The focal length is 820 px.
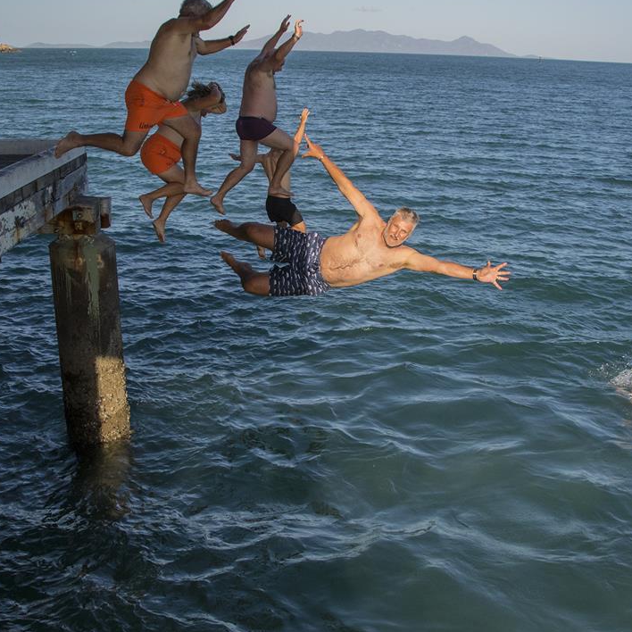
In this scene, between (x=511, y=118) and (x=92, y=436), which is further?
(x=511, y=118)

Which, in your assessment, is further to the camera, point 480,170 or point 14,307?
point 480,170

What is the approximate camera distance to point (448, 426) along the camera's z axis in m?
14.0

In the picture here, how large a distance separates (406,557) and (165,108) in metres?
6.26

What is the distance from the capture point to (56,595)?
9.37 meters

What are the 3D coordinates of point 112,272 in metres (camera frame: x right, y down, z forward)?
(-2.61, -0.56, 10.53)

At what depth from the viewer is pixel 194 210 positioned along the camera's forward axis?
28.3m

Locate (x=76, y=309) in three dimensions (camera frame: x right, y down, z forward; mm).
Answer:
(-3058, -86, 10477)

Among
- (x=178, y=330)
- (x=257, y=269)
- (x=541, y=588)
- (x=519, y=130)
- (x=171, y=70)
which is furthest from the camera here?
(x=519, y=130)

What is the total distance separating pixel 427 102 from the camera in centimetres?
7427

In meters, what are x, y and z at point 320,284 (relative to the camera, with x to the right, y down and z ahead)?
(0.05, -0.35, 9.00)

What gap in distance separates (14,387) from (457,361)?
27.6ft

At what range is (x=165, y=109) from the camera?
27.9 feet

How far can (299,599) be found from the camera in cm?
965

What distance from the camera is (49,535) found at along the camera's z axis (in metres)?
10.3

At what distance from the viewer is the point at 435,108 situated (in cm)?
6805

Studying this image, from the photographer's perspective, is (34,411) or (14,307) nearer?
(34,411)

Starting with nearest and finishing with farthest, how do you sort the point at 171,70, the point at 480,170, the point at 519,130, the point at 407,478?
the point at 171,70, the point at 407,478, the point at 480,170, the point at 519,130

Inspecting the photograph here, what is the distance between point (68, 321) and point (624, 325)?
1351cm

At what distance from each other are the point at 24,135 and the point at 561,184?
25828 mm

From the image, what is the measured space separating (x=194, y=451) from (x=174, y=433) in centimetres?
59

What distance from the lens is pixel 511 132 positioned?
52137mm

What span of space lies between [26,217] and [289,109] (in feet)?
178
